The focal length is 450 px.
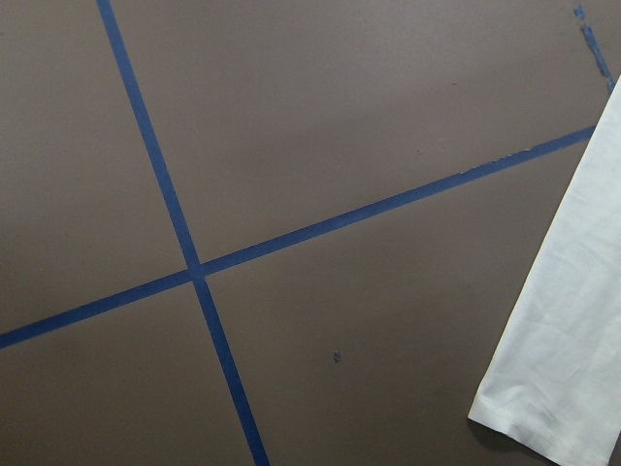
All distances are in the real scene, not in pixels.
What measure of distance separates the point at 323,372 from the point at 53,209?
0.791 ft

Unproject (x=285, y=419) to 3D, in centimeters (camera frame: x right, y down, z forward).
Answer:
(-1.9, 13.9, 34.2)

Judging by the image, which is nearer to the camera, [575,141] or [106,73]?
[106,73]

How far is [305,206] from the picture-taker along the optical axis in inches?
14.33

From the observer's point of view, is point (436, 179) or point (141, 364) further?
point (436, 179)

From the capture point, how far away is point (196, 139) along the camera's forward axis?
14.24 inches

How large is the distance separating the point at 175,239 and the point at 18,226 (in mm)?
116

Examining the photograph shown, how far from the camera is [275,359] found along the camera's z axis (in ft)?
1.14

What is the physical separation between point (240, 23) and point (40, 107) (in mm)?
173

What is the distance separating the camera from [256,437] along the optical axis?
338 millimetres

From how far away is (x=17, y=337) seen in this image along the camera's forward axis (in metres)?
0.33

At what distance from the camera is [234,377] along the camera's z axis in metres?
0.34

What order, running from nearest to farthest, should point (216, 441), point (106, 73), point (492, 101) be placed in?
point (216, 441) → point (106, 73) → point (492, 101)

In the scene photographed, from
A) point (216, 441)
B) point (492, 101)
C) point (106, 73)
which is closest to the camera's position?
point (216, 441)

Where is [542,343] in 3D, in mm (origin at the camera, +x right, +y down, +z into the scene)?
(189, 88, 368)

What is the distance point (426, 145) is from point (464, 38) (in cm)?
10.6

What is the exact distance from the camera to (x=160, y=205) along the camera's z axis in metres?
0.35

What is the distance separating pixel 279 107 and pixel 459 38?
0.17 m

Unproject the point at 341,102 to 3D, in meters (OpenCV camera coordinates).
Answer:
(0.025, -0.112, 0.378)

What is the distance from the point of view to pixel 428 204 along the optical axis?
0.38m

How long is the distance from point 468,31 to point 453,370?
29.2cm

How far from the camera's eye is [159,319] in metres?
0.34
